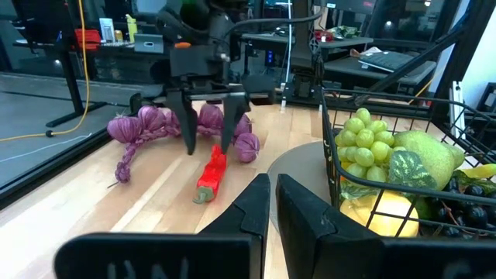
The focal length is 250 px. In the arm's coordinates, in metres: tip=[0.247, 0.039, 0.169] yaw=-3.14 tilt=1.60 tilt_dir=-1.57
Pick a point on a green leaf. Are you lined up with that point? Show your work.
Green leaf: at (408, 173)
Where the gripper would land if lowered straight down: below the image
Gap right in the image ~ 0.156 m
Gap up in the image ~ 0.133 m
Image right, in the arm's axes = (cos(yaw), sin(yaw)) = (cos(-3.14), sin(-3.14)) = (-1.000, -0.002)
Image up, in the arm's axes = (-sin(yaw), cos(yaw)) = (0.002, -1.000)
Move = gap right * image right + gap up * image up = 0.156 * (-1.000, -0.002) + 0.133 * (0.002, -1.000) = (-0.156, -0.133) m
Target = tip + move = (0.247, 0.039) + (-0.156, -0.133) = (0.091, -0.094) m
Distance to move = sqrt((-0.156)**2 + (-0.133)**2) = 0.205 m
Lined up (within 0.02 m)? 0.205 >= 0.02, so no
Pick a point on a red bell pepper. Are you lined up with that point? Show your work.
Red bell pepper: at (211, 178)
Where the gripper would land if lowered straight down: below the image
Gap right in the image ~ -0.060 m
Gap up in the image ~ 0.235 m
Image right, in the arm's axes = (cos(yaw), sin(yaw)) = (cos(-3.14), sin(-3.14)) = (-1.000, -0.002)
Image up, in the arm's axes = (-sin(yaw), cos(yaw)) = (0.002, -1.000)
Move = gap right * image right + gap up * image up = -0.060 * (-1.000, -0.002) + 0.235 * (0.002, -1.000) = (0.060, -0.235) m
Target = tip + move = (0.247, 0.039) + (0.060, -0.235) = (0.307, -0.196) m
Distance to move = sqrt(0.060**2 + (-0.235)**2) = 0.243 m
Lined up (within 0.02 m)? 0.243 >= 0.02, so no
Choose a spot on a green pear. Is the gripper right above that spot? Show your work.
Green pear: at (419, 142)
Where the gripper would land if lowered straight down: below the image
Gap right in the image ~ 0.190 m
Gap up in the image ~ 0.178 m
Image right, in the arm's axes = (cos(yaw), sin(yaw)) = (cos(-3.14), sin(-3.14)) = (-1.000, -0.002)
Image up, in the arm's axes = (-sin(yaw), cos(yaw)) = (0.002, -1.000)
Move = gap right * image right + gap up * image up = 0.190 * (-1.000, -0.002) + 0.178 * (0.002, -1.000) = (-0.190, -0.178) m
Target = tip + move = (0.247, 0.039) + (-0.190, -0.178) = (0.057, -0.139) m
Distance to move = sqrt((-0.190)**2 + (-0.178)**2) = 0.260 m
Lined up (within 0.02 m)? 0.260 >= 0.02, so no
